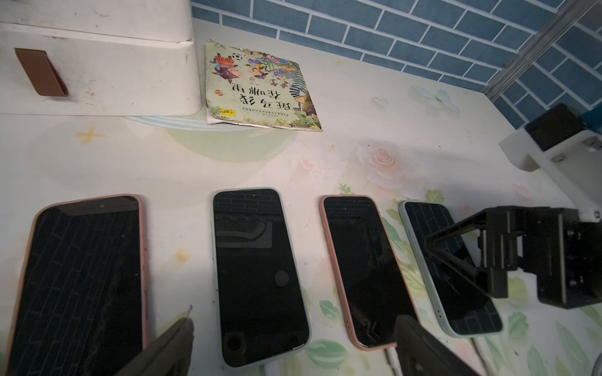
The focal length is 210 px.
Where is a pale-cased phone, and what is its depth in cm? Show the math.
Location: (257, 270)
Endpoints: (216, 280), (297, 273)
Size in the image = sqrt((297 - 216)^2 + (280 - 273)^2) = 81 px
True size ≈ 7.1 cm
Distance from the camera = focal length * true size / size in the image = 210 * 7.1 / 81 = 18.4 cm
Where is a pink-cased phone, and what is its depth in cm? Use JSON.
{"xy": [364, 266], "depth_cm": 21.6}
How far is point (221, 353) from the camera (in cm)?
15.3
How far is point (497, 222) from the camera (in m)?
0.16
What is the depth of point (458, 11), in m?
0.48
